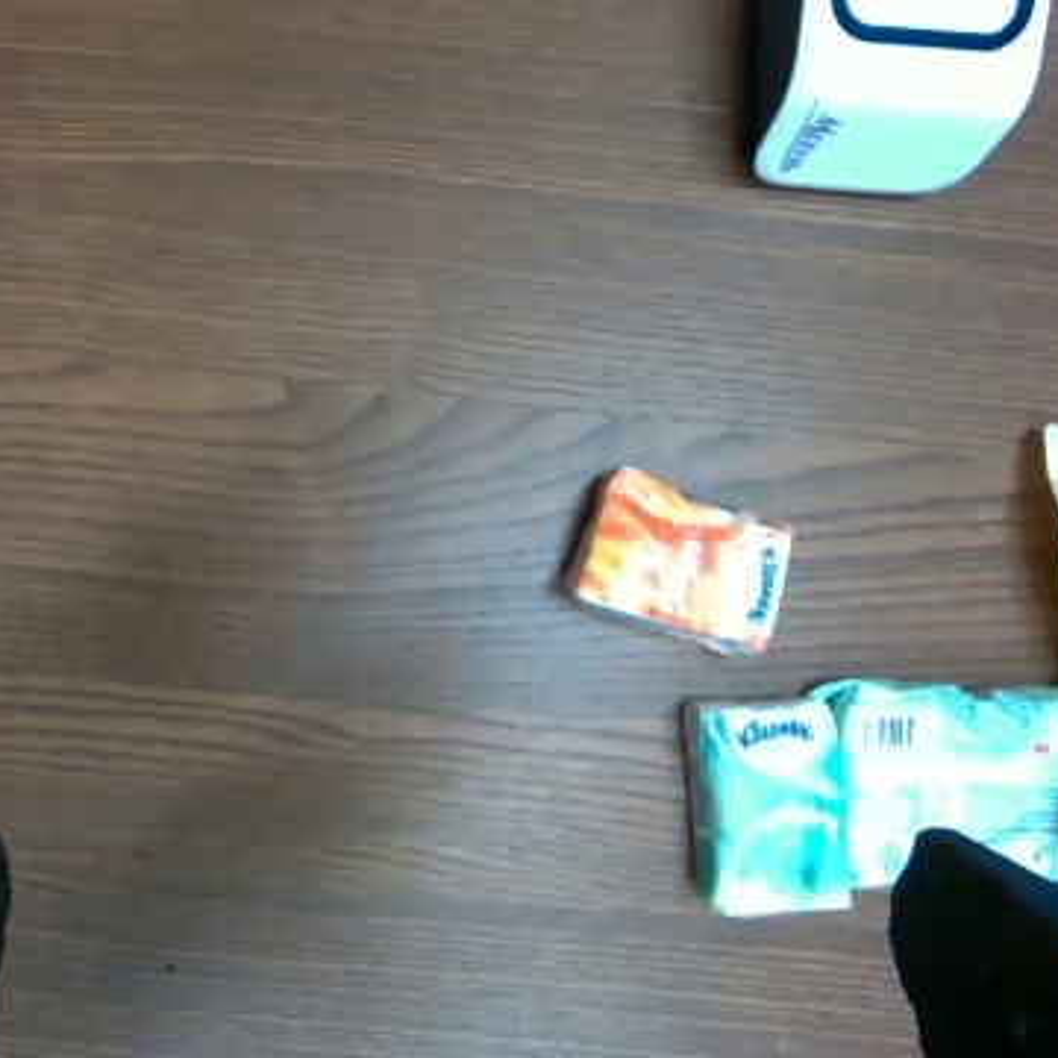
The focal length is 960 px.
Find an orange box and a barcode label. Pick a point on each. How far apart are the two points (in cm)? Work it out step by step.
Orange box: at (683, 559), depth ≈ 35.0 cm
Barcode label: at (891, 730), depth ≈ 35.5 cm
Difference across the image ≈ 10.2 cm
Depth difference = 35.5 - 35.0 = 0.5 cm
Straight-line distance = √(difference across the image² + depth difference²) = √(10.2² + 0.5²) = 10.2 cm
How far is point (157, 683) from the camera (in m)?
0.364
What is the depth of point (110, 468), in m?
0.370
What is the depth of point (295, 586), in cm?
37.1
